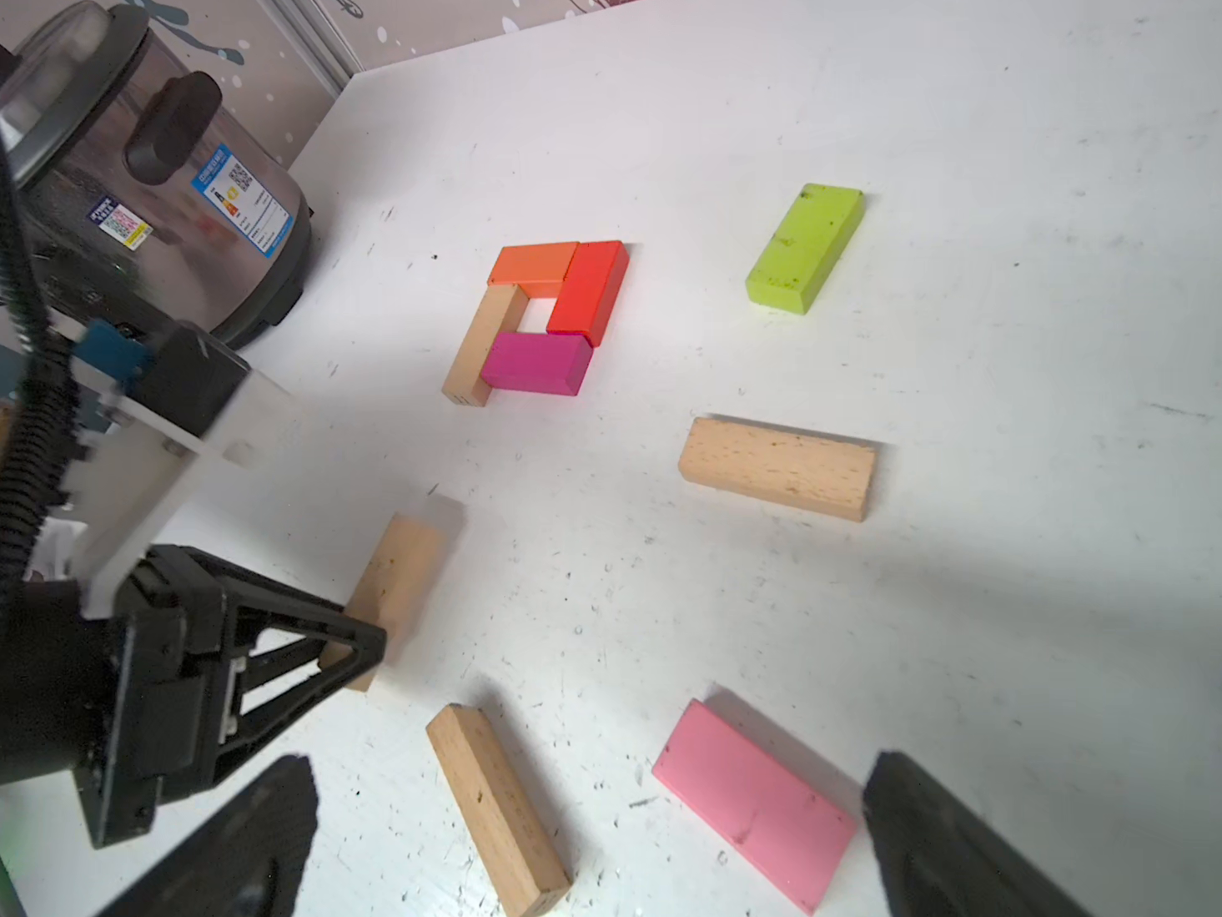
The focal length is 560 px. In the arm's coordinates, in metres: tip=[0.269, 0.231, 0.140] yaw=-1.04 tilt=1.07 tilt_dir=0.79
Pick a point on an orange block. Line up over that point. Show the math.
Orange block: pixel (531, 268)
Going straight down, the gripper lands at: (741, 808)
Offset right in the picture ≈ -0.092 m
Offset up in the picture ≈ 0.271 m
Picture right, in the arm's axes = (cos(yaw), sin(yaw)) = (cos(-1.04), sin(-1.04)) = (0.506, -0.862)
Picture up, in the arm's axes = (-sin(yaw), cos(yaw)) = (0.862, 0.506)
Move = offset right * picture right + offset up * picture up = -0.092 * (0.506, -0.862) + 0.271 * (0.862, 0.506) = (0.187, 0.216) m
New position = tip + move = (0.269, 0.231) + (0.187, 0.216) = (0.456, 0.447) m
Distance to move = sqrt(0.187^2 + 0.216^2) = 0.286 m
Lined up before moving (within 0.02 m)? 0.286 >= 0.02, so no
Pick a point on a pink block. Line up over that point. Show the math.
Pink block: pixel (776, 820)
Going straight down, the gripper lands at: (741, 808)
Offset right in the picture ≈ 0.010 m
Offset up in the picture ≈ -0.002 m
Picture right, in the arm's axes = (cos(yaw), sin(yaw)) = (cos(-1.04), sin(-1.04)) = (0.506, -0.862)
Picture up, in the arm's axes = (-sin(yaw), cos(yaw)) = (0.862, 0.506)
Move = offset right * picture right + offset up * picture up = 0.010 * (0.506, -0.862) + (-0.002) * (0.862, 0.506) = (0.003, -0.010) m
New position = tip + move = (0.269, 0.231) + (0.003, -0.010) = (0.272, 0.221) m
Distance to move = sqrt(0.003^2 + (-0.010)^2) = 0.010 m
Lined up before moving (within 0.02 m)? 0.010 < 0.02, so yes
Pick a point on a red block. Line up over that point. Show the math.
Red block: pixel (581, 313)
Going straight down, the gripper lands at: (741, 808)
Offset right in the picture ≈ -0.057 m
Offset up in the picture ≈ 0.223 m
Picture right, in the arm's axes = (cos(yaw), sin(yaw)) = (cos(-1.04), sin(-1.04)) = (0.506, -0.862)
Picture up, in the arm's axes = (-sin(yaw), cos(yaw)) = (0.862, 0.506)
Move = offset right * picture right + offset up * picture up = -0.057 * (0.506, -0.862) + 0.223 * (0.862, 0.506) = (0.163, 0.162) m
New position = tip + move = (0.269, 0.231) + (0.163, 0.162) = (0.432, 0.393) m
Distance to move = sqrt(0.163^2 + 0.162^2) = 0.230 m
Lined up before moving (within 0.02 m)? 0.230 >= 0.02, so no
